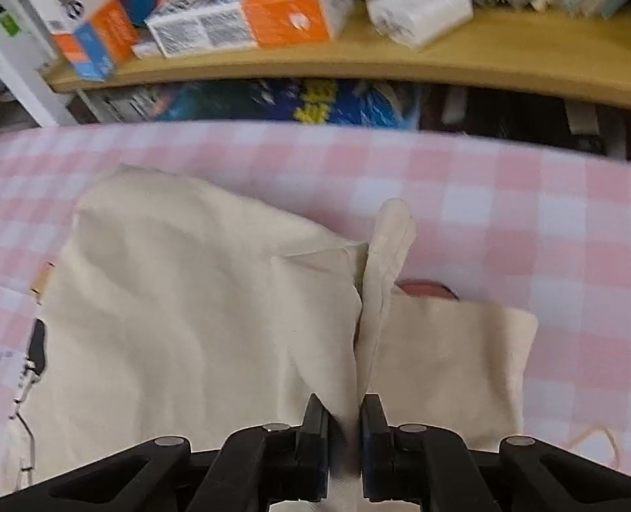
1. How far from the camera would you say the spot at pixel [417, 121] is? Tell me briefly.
Looks like 15.5 inches.
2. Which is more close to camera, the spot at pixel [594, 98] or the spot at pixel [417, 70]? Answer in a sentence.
The spot at pixel [594, 98] is the nearer one.
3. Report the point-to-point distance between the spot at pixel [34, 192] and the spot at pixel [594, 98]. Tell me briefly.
roughly 17.8 inches
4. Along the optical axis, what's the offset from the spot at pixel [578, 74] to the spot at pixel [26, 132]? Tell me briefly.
by 9.4 inches
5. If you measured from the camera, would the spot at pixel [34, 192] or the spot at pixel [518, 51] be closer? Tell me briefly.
The spot at pixel [518, 51], I think.
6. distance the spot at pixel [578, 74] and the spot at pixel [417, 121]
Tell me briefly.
Roughly 6.5 inches.
